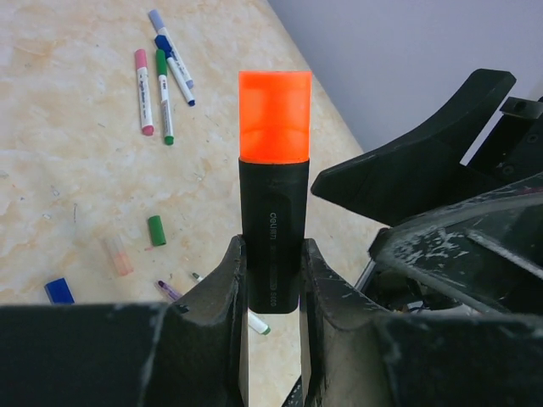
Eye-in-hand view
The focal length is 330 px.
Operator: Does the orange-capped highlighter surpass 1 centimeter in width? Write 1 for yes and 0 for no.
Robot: 1
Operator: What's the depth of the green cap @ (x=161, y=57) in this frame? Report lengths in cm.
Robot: 43.3 centimeters
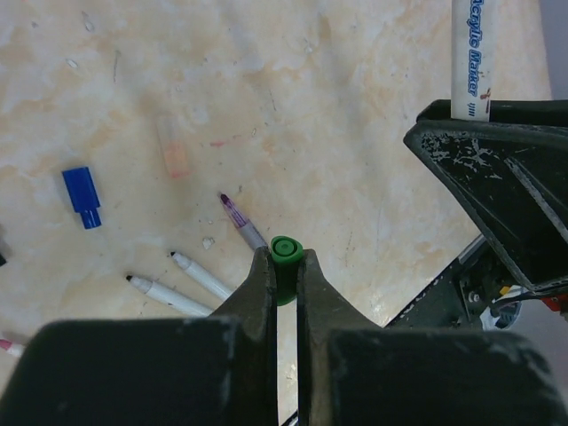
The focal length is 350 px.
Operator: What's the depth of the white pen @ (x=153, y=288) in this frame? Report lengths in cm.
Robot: 21.2 centimeters
